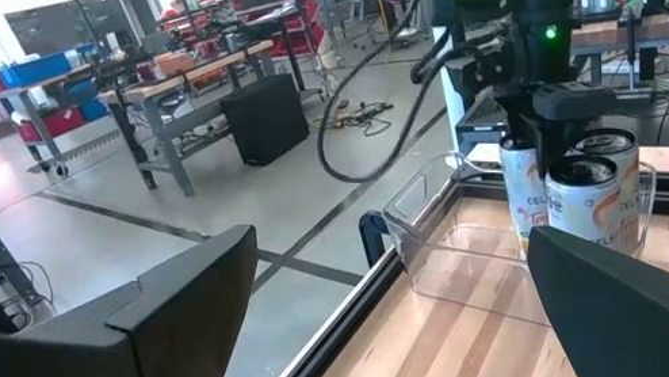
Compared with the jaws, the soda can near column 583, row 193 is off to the right.
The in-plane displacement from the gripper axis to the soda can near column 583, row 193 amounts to 168 millimetres right and 81 millimetres down.
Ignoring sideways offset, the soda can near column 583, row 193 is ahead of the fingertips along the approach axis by 225 millimetres.
